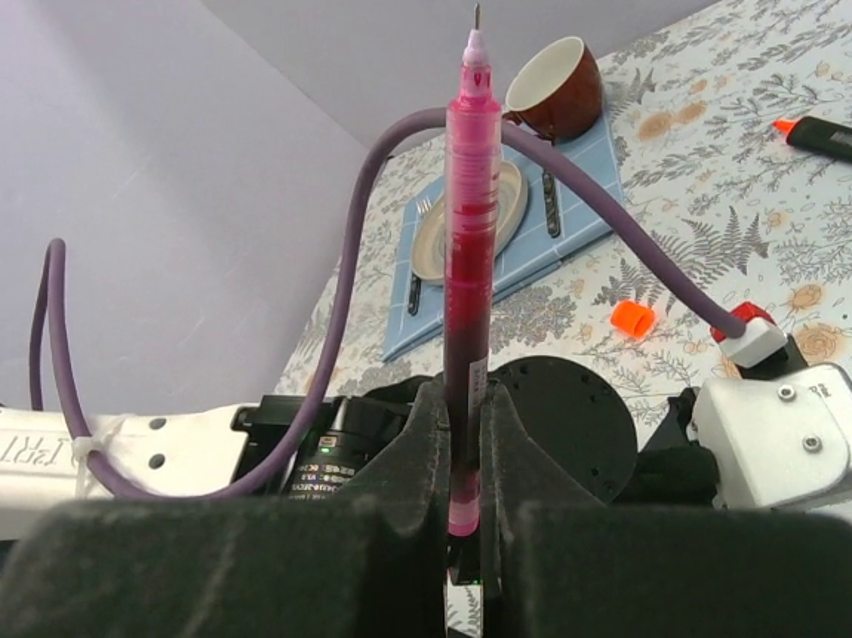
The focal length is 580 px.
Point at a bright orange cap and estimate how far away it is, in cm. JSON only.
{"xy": [633, 317], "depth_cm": 48.7}
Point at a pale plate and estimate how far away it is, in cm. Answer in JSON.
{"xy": [511, 193], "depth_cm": 71.6}
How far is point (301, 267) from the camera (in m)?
1.013
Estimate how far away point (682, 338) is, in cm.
45.6
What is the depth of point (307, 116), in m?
1.046
